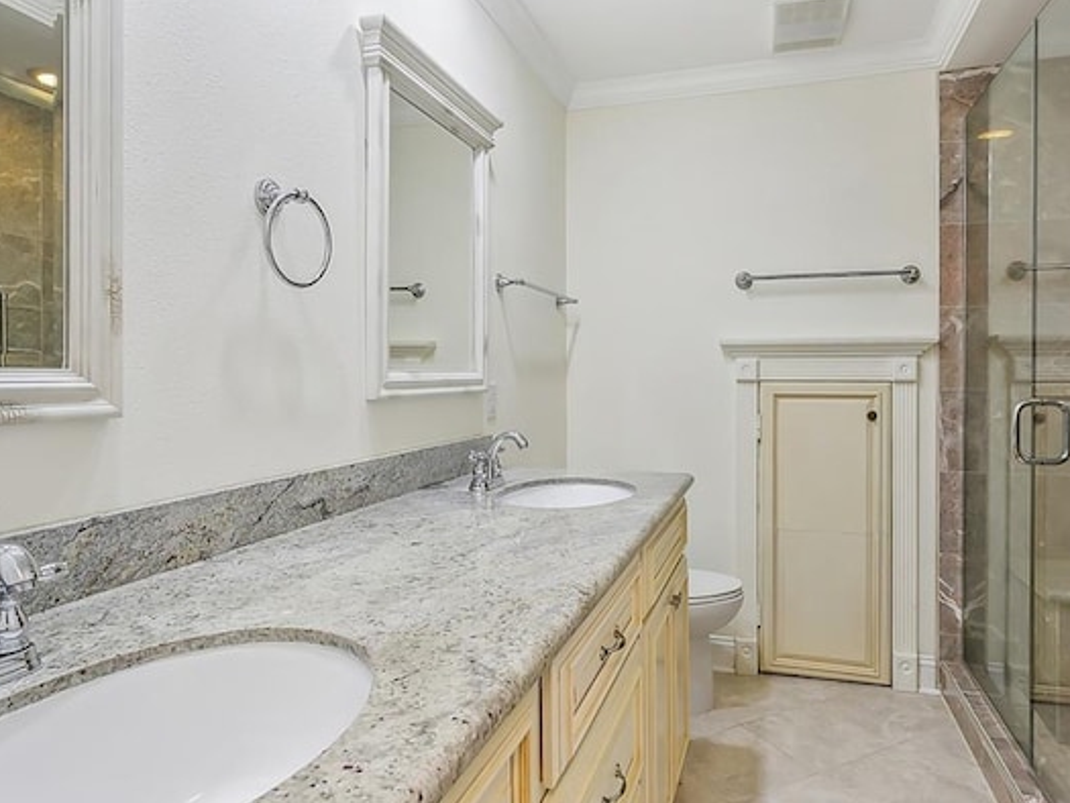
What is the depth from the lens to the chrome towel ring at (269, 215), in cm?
123.2
